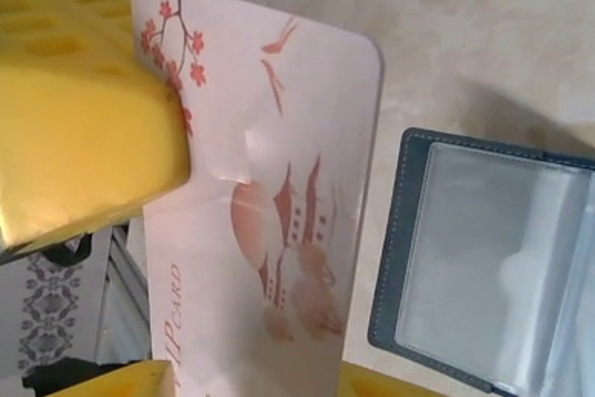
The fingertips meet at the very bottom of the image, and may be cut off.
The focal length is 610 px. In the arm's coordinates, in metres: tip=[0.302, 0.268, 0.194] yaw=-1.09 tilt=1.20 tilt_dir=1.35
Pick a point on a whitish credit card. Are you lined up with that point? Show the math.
Whitish credit card: at (278, 232)
Where the gripper would land if lowered vertically: (245, 389)
Offset right in the picture ≈ 0.021 m
Offset up in the picture ≈ 0.023 m
Picture right, in the arm's axes = (cos(yaw), sin(yaw)) = (cos(-1.09), sin(-1.09)) = (0.462, -0.887)
Picture up, in the arm's axes = (-sin(yaw), cos(yaw)) = (0.887, 0.462)
Move = offset right × picture right + offset up × picture up = 0.021 × (0.462, -0.887) + 0.023 × (0.887, 0.462) = (0.030, -0.008) m
Goal = tip + move = (0.302, 0.268) + (0.030, -0.008) = (0.332, 0.260) m
Distance to move = √(0.030² + (-0.008)²) = 0.031 m
Lined up (within 0.02 m)? 0.031 ≥ 0.02, so no
